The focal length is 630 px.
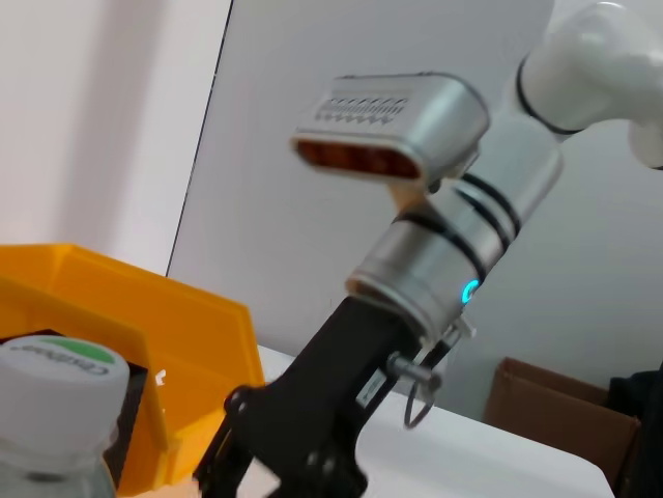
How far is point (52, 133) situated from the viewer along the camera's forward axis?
1.892 ft

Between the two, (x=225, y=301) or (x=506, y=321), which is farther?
(x=506, y=321)

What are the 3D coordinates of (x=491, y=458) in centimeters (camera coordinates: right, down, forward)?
(17.7, 21.8, 67.5)

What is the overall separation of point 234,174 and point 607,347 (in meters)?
2.27

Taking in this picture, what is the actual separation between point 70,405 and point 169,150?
680 mm

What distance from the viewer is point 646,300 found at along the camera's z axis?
2.62m

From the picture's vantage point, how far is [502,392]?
2.48 meters

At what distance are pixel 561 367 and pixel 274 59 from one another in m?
2.25

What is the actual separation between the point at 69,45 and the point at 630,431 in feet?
8.01

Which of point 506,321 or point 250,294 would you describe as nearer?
point 250,294

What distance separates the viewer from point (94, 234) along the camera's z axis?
2.258 feet

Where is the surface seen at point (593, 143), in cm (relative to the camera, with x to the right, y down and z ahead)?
(107.9, -43.7, 256.2)

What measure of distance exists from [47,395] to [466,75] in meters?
0.73

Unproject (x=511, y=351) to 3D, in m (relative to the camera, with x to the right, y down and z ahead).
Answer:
(0.792, 0.420, 2.696)

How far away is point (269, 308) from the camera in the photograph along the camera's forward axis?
86.5 cm

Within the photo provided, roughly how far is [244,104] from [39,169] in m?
0.34

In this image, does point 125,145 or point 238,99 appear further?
point 238,99

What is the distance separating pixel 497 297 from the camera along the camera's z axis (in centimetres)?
267.6

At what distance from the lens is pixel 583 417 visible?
2.42 meters

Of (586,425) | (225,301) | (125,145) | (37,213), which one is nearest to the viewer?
(225,301)

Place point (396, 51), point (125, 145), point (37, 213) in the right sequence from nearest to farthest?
point (37, 213)
point (125, 145)
point (396, 51)

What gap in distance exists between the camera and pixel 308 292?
0.85 metres

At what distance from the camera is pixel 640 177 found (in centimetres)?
256.1
